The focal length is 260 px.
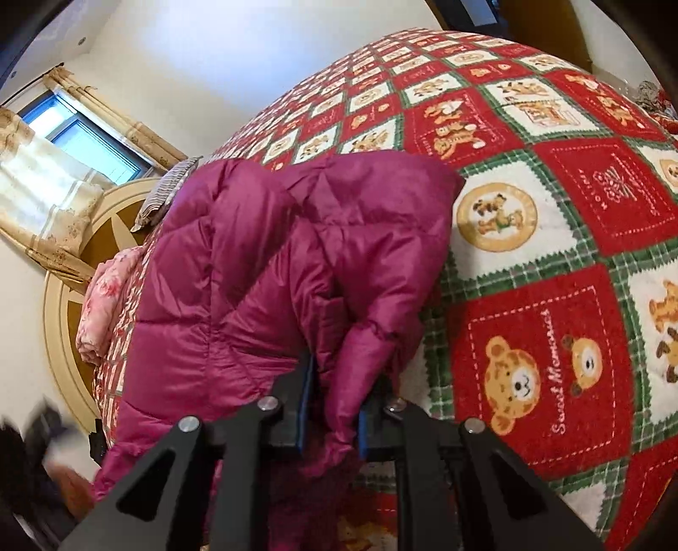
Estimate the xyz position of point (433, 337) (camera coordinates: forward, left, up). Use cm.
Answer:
(12.0, -5.0, -2.4)

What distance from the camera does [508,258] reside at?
108 mm

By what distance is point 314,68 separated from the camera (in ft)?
4.83

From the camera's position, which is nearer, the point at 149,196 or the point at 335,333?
the point at 335,333

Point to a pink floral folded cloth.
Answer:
(106, 301)

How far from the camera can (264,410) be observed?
0.08 meters

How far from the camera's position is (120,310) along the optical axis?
32.10 inches

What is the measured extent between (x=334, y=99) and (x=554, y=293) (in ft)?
1.69

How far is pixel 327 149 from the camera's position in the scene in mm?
296

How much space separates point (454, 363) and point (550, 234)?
84mm

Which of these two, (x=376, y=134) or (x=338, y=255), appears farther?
(x=376, y=134)

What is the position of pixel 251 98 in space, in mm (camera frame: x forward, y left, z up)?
(1630, 650, 1556)

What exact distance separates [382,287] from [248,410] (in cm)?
6.6

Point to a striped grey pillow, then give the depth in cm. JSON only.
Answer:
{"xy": [165, 195], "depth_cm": 123.5}

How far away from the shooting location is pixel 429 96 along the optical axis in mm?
226

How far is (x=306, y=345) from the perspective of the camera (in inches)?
4.52

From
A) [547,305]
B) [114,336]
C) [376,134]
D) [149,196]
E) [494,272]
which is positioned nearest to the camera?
[547,305]

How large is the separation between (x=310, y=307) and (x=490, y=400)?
0.09 meters

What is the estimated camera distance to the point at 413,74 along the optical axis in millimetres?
288
